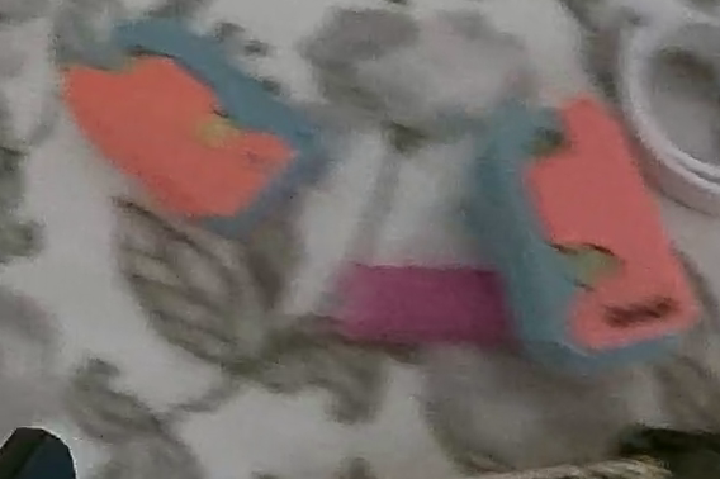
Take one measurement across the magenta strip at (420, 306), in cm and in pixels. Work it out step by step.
Actual size ≈ 2.0 cm
Opposite edges: (420, 346), (421, 265)
Size in pixels = sqrt((421 - 420)^2 + (346 - 265)^2) = 81 px
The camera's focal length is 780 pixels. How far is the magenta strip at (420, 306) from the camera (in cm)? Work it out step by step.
Depth = focal length * actual size / size in pixels = 780 * 2.0 / 81 = 19.3 cm
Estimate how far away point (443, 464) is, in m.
0.188
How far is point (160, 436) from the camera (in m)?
0.193
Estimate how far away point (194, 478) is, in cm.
18.9
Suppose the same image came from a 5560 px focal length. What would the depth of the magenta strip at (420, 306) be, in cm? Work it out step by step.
Depth = focal length * actual size / size in pixels = 5560 * 2.0 / 81 = 137.3 cm
